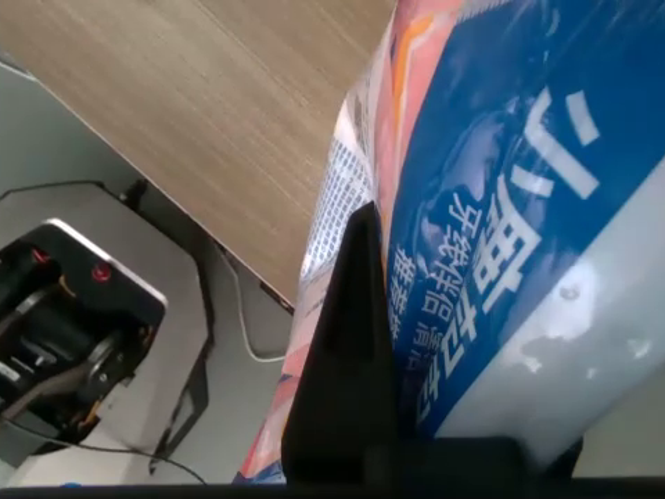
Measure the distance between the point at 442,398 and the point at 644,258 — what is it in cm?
3.4

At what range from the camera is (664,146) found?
4.3cm

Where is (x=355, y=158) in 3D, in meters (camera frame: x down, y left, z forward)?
(-0.026, -0.007, 0.128)

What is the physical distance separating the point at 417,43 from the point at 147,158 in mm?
335

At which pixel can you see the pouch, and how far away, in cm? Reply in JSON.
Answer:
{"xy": [567, 237], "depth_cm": 5.0}

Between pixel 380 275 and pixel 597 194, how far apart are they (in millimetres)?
50

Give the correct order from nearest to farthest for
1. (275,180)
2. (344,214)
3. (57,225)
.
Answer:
(344,214)
(275,180)
(57,225)

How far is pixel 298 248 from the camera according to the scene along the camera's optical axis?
38.4 centimetres

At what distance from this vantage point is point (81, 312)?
88.7 cm

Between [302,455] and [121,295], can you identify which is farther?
[121,295]

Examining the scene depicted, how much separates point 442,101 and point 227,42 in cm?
36.9

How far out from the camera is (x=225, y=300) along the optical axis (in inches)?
43.42

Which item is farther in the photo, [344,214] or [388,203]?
[344,214]

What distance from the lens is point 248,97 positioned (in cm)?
38.7

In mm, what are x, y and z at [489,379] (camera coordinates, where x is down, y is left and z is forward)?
(18, -21, 60)

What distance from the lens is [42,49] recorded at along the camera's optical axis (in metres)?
0.365

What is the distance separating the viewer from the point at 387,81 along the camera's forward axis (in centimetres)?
9.2

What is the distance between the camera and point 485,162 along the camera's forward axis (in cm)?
6.2
